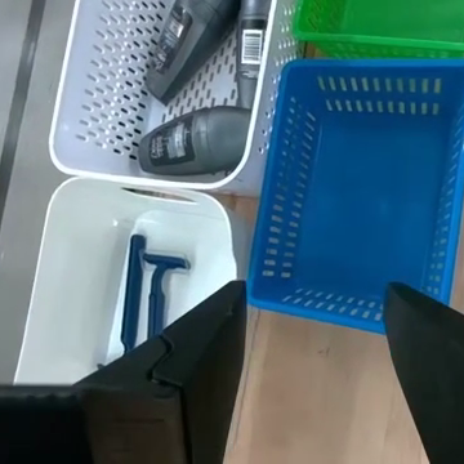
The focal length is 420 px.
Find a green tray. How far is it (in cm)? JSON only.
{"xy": [393, 25], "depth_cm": 29.2}
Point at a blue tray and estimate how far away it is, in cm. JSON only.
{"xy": [367, 193], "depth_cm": 28.5}
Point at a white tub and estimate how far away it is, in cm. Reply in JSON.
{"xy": [77, 277], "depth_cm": 30.4}
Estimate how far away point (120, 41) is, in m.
0.313
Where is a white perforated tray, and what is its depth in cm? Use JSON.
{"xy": [142, 90], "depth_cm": 34.1}
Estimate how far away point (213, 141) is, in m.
0.282
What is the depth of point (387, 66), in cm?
23.3
